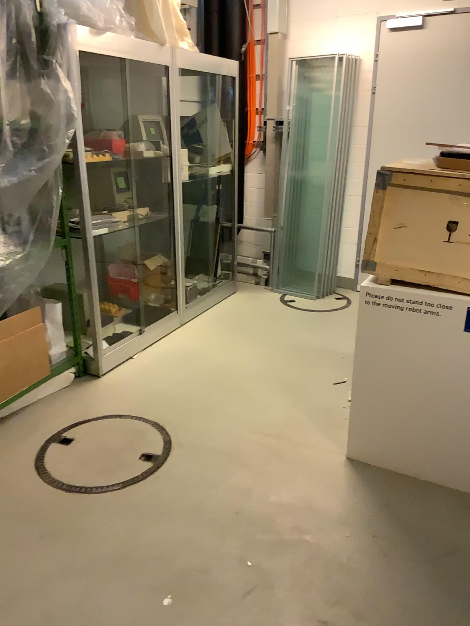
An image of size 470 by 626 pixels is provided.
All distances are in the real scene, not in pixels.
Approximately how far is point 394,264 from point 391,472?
3.16 feet

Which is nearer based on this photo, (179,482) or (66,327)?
(179,482)

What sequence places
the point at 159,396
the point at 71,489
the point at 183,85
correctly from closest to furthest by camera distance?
1. the point at 71,489
2. the point at 159,396
3. the point at 183,85

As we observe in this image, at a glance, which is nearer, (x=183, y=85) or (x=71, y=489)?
(x=71, y=489)

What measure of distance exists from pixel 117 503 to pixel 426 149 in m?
3.63

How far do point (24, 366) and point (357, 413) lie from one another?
179 cm

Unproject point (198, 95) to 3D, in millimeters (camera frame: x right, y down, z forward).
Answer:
(-279, -1648, 4070)

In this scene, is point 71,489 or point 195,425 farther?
point 195,425

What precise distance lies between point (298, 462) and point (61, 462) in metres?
1.13

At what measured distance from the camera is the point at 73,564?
1.90 m

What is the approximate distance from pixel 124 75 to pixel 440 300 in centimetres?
332

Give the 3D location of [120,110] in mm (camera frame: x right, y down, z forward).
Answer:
(-932, -1604, 4258)

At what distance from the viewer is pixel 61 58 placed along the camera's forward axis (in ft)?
8.81

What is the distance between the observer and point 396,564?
190 cm

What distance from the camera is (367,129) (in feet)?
15.0

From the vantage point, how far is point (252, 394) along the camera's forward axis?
10.2 feet

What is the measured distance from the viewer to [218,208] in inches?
182

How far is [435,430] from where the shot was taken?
7.42 ft

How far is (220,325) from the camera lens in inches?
163

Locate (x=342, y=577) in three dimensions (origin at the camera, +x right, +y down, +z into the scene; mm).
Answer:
(386, 964, 1851)

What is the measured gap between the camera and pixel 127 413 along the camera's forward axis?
289 cm

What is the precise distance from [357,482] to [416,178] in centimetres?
133

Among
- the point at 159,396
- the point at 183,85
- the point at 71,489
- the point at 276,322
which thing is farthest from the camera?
the point at 276,322
